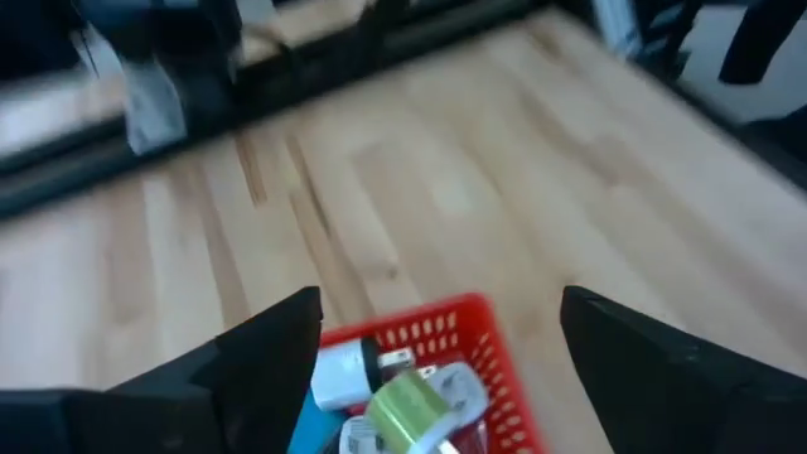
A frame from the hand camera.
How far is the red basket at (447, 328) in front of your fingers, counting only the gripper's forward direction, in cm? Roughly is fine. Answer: 9
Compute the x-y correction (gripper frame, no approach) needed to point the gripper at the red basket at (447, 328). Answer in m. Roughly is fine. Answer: right: 0.01 / down: 0.07
